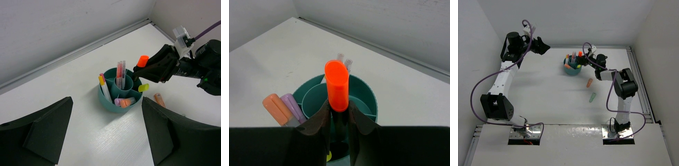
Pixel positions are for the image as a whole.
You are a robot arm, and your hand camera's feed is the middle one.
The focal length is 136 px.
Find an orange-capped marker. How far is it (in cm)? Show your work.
Pixel: (337, 81)
Edge pixels: (327, 87), (348, 85)
Size in pixels = √((348 - 327)² + (87 - 85)²) = 21 px
Physical size ≈ 1.4 cm
Depth = focal length · physical size / size in pixels = 136 · 1.4 / 21 = 9.1 cm
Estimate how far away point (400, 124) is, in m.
0.264
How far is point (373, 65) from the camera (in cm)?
37.4
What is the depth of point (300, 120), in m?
0.203
